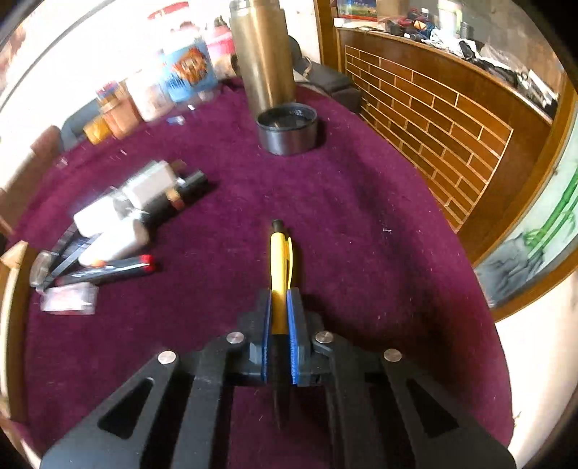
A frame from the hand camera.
| camera range to the tall brushed-metal cylinder at (264, 54) | 0.188 meters |
| distance from the tall brushed-metal cylinder at (264, 54) to the spot at (280, 262) | 0.227 meters |
| range to the spot at (280, 262) | 0.140 meters |
| distance from camera to the slim yellow pen at (281, 267) | 0.138 meters |
